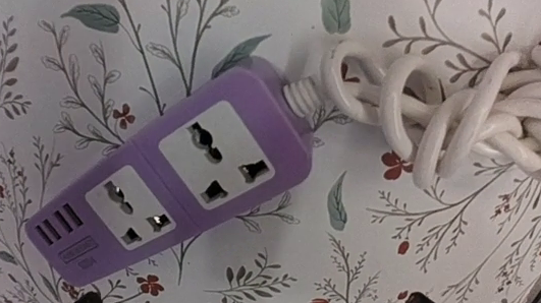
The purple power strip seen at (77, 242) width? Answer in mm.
That'd be about 48 mm.

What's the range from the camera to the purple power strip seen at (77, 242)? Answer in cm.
Its depth is about 15.6 cm.

